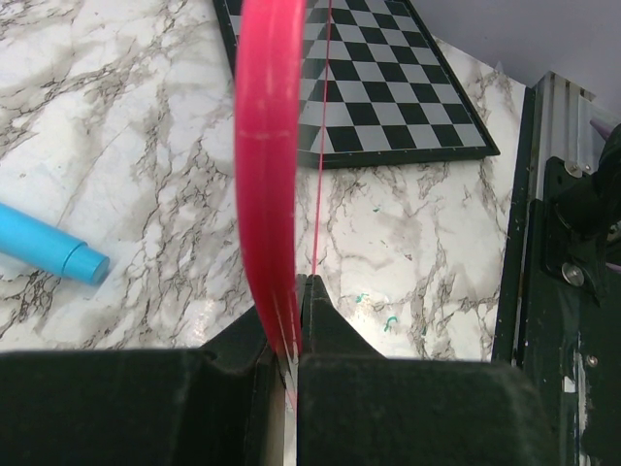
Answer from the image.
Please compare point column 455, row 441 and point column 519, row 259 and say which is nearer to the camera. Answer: point column 455, row 441
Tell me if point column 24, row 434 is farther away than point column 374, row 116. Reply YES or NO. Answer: NO
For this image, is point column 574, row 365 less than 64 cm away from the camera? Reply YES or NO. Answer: YES
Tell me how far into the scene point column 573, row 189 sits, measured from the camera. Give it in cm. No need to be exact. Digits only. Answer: 46
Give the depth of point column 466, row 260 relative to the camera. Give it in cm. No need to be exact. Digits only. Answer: 41
